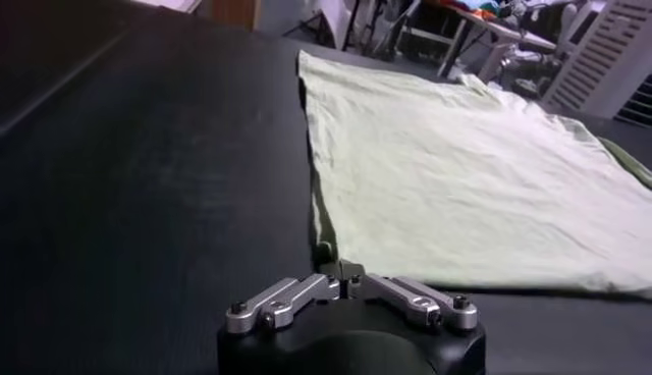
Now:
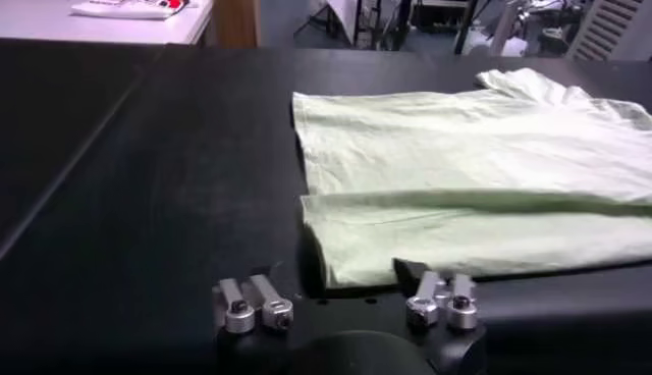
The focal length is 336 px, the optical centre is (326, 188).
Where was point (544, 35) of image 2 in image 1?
[518, 85]
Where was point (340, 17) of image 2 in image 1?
[332, 28]
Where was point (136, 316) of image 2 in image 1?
[88, 332]
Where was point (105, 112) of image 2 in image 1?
[76, 63]
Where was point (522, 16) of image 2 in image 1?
[504, 62]
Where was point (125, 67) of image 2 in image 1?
[108, 19]
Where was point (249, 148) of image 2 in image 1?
[250, 135]
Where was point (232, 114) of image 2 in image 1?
[232, 95]
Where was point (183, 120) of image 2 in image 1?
[174, 90]
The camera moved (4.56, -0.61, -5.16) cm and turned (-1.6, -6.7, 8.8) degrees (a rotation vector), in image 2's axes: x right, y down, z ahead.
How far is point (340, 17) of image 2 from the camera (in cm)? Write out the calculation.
Same point in image 1: (332, 28)
Lens distortion: small
Corrected for the turn = (332, 28) rotated by (1.6, 6.7, -8.8) degrees = (346, 14)
Disparity in x = 346 - 340 = 6 px, too small to triangulate
Estimated depth ≈ 302.2 cm
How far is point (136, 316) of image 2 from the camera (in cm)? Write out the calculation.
Same point in image 1: (88, 332)
Lens distortion: small
Corrected for the turn = (88, 332) rotated by (1.6, 6.7, -8.8) degrees = (166, 341)
Disparity in x = 166 - 136 = 30 px
Pixels from centre = 166 - 326 = -160 px
Depth = (focal length * move right - pixels from centre * move ahead) / disparity = (336 * 4.56 - (-160) * (-5.16)) / 30 = (1532.16 - 825.6) / 30 = 706.56 / 30 = 23.6 cm
